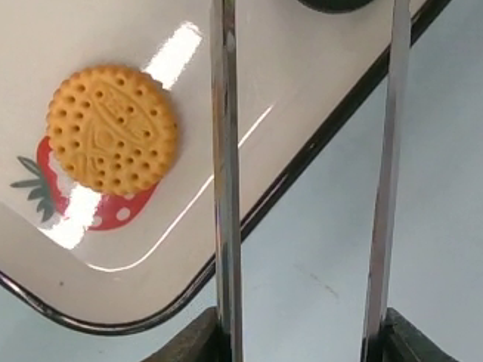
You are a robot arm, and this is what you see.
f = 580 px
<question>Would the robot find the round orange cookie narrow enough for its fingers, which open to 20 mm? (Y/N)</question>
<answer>N</answer>
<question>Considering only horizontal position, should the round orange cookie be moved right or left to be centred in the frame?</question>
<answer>right</answer>
